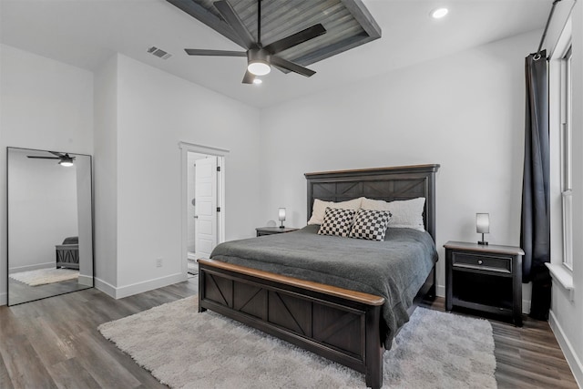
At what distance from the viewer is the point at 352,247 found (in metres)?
2.71

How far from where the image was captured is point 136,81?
12.3 ft

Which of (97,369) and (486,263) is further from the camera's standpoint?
(486,263)

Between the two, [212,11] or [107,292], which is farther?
[107,292]

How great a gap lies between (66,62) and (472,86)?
17.4 feet

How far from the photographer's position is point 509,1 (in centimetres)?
260

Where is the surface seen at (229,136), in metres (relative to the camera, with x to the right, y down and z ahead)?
(-1.15, -1.07, 5.12)

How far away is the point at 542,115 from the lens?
2.77 metres

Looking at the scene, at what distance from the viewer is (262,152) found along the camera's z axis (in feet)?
18.7

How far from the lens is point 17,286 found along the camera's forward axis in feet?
11.0

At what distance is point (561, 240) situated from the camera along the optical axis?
2654 millimetres

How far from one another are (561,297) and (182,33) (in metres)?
4.49

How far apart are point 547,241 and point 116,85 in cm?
521

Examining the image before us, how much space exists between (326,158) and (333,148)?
0.69 ft

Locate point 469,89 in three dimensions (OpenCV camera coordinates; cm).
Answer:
(221, -130, 344)

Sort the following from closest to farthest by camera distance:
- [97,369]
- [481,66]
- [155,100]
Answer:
1. [97,369]
2. [481,66]
3. [155,100]

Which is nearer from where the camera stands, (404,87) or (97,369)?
(97,369)

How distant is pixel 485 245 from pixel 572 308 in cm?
105

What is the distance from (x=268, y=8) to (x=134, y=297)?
3679mm

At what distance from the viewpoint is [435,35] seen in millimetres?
3123

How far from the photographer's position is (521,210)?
115 inches

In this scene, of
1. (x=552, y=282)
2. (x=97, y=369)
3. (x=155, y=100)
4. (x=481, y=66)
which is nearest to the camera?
(x=97, y=369)

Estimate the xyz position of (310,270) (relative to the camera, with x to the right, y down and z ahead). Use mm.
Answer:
(150, 608, 2236)
